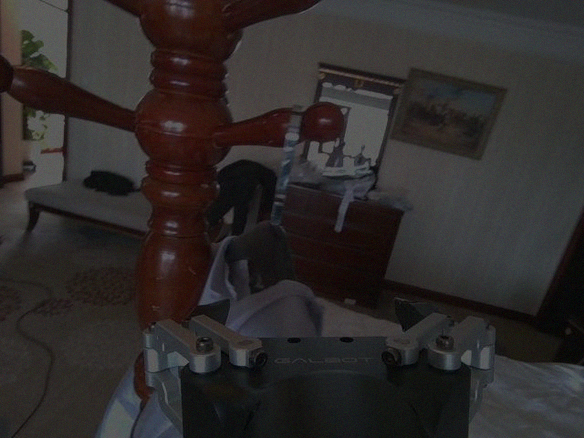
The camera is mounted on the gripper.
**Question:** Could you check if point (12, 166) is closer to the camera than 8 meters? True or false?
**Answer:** True

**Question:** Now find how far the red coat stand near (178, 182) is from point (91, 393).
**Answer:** 1.79 meters

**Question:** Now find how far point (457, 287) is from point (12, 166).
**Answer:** 5.05 meters

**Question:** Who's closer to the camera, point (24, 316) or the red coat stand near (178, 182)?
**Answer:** The red coat stand near (178, 182)

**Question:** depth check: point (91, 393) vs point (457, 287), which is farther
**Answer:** Point (457, 287)

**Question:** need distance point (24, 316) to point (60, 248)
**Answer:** 0.98 meters

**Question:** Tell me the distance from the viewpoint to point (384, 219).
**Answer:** 2.94 meters

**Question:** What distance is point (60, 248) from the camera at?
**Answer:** 2.92 meters

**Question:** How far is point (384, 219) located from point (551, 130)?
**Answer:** 1.66 meters

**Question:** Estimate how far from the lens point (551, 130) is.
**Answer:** 3.05 meters

